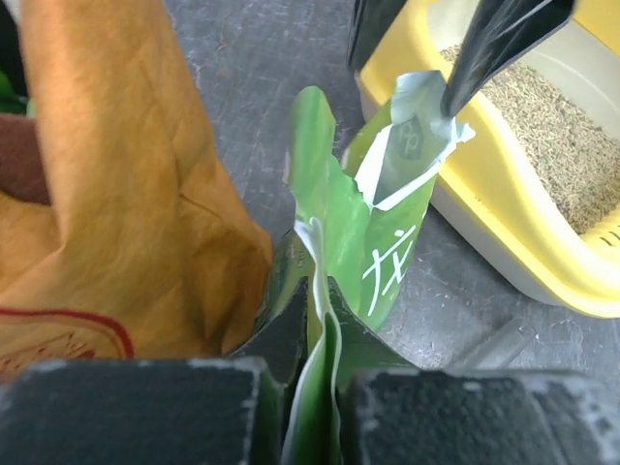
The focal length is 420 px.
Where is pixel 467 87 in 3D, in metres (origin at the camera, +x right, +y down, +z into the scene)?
(0.076, -0.070, 0.198)

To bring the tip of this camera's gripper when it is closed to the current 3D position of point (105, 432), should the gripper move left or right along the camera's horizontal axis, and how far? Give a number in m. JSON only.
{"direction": "left", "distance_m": 0.018}

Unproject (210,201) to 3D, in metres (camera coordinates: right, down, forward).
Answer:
(-0.081, -0.025, 0.345)

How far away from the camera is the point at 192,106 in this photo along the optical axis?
324 millimetres

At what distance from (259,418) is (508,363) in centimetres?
41.8

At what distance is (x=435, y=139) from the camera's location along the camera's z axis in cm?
19.7

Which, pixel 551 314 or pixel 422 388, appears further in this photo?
pixel 551 314

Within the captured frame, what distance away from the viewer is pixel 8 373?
21.6 cm

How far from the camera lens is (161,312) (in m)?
0.263

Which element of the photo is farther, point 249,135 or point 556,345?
point 249,135

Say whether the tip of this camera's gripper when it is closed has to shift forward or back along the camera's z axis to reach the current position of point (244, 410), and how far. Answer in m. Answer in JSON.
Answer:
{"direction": "back", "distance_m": 0.117}

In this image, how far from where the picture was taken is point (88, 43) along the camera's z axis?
19.2 cm

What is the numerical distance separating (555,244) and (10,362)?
0.367 metres

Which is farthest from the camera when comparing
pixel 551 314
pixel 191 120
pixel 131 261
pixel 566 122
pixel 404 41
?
pixel 566 122

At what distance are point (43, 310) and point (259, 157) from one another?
11.74 inches

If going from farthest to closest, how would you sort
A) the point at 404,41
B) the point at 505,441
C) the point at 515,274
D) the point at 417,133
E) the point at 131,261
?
the point at 515,274 → the point at 404,41 → the point at 131,261 → the point at 417,133 → the point at 505,441

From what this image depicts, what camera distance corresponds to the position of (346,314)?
0.107 meters

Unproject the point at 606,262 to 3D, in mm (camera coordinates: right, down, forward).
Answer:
(239, 24, 327)

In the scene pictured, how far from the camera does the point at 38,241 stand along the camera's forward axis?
0.249 meters

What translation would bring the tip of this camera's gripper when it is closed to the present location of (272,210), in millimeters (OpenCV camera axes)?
(-41, -42, 287)

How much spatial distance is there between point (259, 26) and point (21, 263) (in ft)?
1.367

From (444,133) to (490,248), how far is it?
219 mm

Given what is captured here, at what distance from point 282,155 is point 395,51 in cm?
16.2

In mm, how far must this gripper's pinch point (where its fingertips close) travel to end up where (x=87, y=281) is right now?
119

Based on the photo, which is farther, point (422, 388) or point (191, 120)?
point (191, 120)

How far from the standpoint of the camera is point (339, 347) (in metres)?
0.086

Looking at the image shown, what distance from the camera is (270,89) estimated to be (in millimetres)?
495
